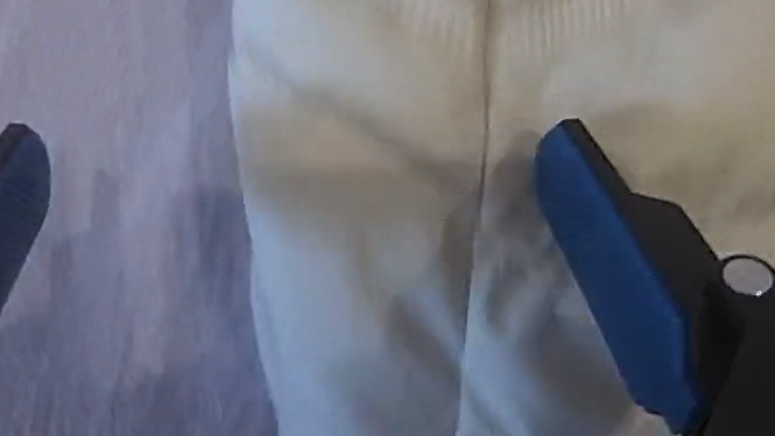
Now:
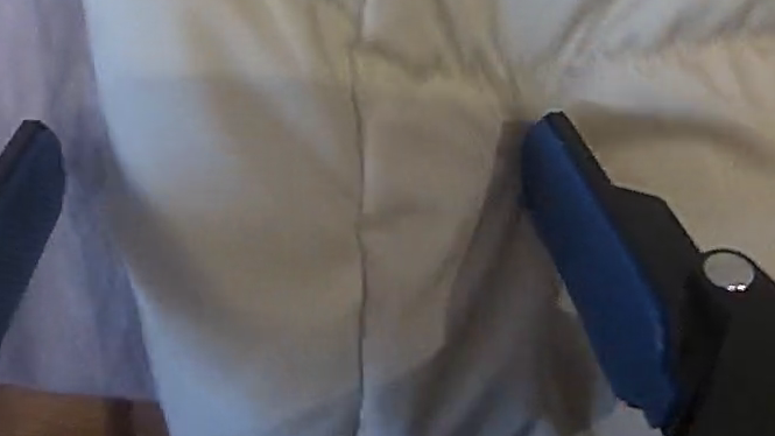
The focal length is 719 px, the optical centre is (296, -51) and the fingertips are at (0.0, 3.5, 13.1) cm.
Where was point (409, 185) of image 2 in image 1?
[502, 315]
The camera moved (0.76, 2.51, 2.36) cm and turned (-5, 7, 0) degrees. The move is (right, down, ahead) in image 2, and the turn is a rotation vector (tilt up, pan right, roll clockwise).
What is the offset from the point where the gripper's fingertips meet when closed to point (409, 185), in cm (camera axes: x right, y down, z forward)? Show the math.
In image 1: (502, 315)
Lens distortion: too large to triangulate
Depth by eye ≈ 9.9 cm
Right of the camera ≈ 1.6 cm
Down from the camera ≈ 3.4 cm
Offset = (right, down, depth) − fingertips = (1.6, 3.4, 9.9) − (0.0, 3.5, 13.1) = (1.6, -0.1, -3.2) cm
Is that point where the fingertips would close? maybe
